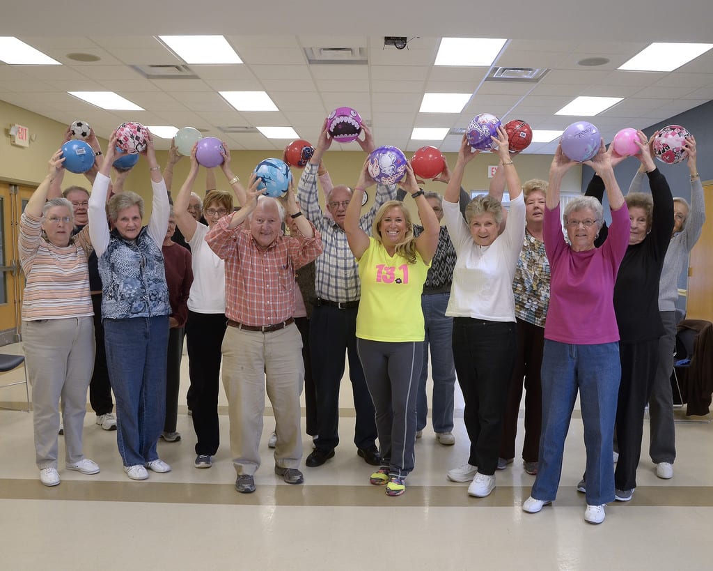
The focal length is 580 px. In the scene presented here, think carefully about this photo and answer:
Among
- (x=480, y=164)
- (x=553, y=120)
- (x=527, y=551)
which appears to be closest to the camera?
(x=527, y=551)

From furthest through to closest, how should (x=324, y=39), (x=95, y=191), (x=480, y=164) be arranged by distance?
1. (x=480, y=164)
2. (x=324, y=39)
3. (x=95, y=191)

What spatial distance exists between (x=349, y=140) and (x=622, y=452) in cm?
209

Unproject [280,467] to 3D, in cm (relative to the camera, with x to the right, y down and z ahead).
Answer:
(-41, 98, 312)

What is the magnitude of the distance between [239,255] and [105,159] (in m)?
0.86

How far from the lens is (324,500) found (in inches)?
114

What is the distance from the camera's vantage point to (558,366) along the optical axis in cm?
271

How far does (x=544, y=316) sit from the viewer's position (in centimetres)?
305

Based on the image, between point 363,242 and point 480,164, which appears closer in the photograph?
point 363,242

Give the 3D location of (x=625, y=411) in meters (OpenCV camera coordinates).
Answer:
(1.31, 0.61, 2.81)

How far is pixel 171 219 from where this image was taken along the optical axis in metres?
3.61

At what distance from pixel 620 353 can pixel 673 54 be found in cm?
447

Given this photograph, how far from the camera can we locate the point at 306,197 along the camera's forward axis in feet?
10.5

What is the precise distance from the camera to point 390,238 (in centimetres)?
292

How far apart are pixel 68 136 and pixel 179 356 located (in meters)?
1.49

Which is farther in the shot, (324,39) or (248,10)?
(324,39)

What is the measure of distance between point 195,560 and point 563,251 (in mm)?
2093

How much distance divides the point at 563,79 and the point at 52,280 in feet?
19.6

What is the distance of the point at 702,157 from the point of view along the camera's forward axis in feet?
25.5

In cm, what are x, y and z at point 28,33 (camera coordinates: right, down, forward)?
(-234, -179, 412)

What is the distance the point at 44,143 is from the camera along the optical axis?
8898 millimetres

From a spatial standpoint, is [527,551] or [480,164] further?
[480,164]

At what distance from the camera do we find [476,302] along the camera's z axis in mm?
2875
